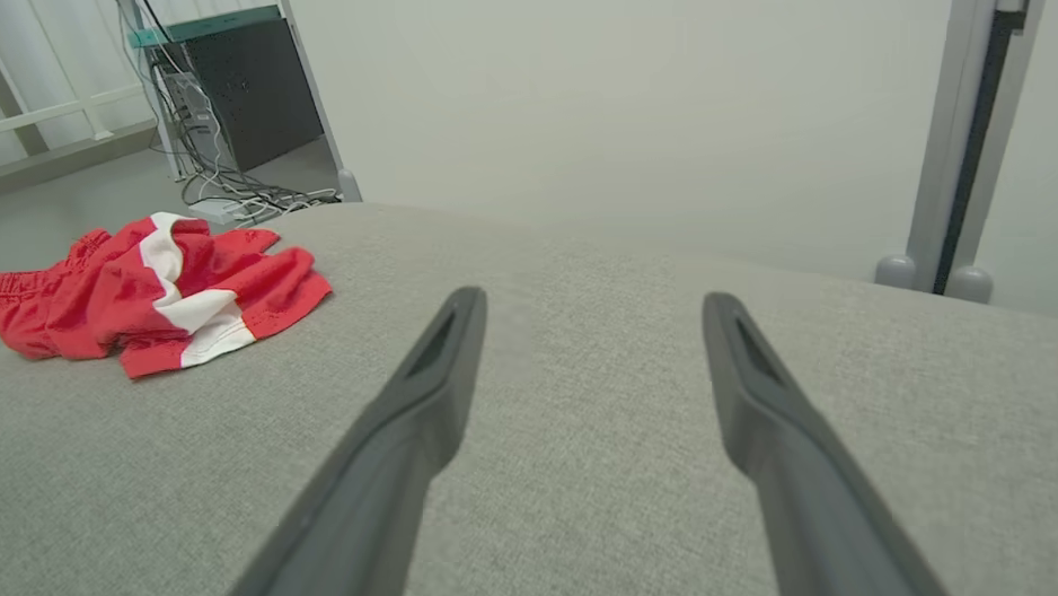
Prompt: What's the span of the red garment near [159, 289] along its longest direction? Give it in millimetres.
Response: Approximately 220 millimetres.

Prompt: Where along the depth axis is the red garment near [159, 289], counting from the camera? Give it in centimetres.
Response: It's about 35.0 centimetres away.

